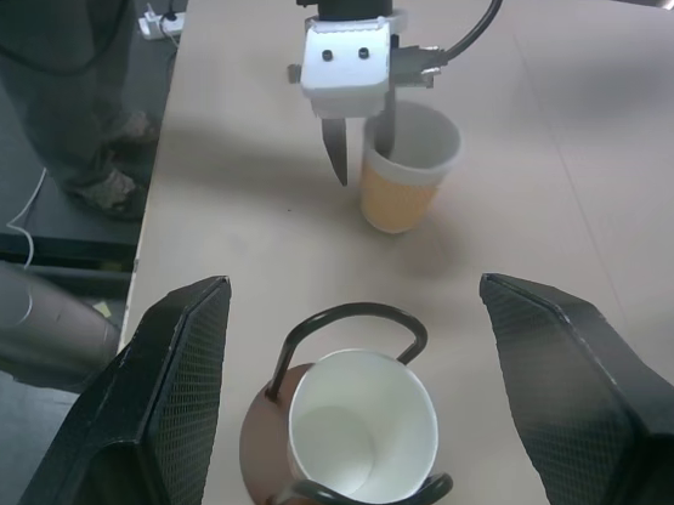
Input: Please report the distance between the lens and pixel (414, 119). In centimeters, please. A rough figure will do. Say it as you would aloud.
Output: thirty-five centimetres
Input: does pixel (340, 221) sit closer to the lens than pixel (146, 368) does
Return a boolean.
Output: false
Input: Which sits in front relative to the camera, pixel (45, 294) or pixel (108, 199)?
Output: pixel (45, 294)
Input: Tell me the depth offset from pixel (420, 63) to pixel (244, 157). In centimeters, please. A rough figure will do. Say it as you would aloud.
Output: fourteen centimetres
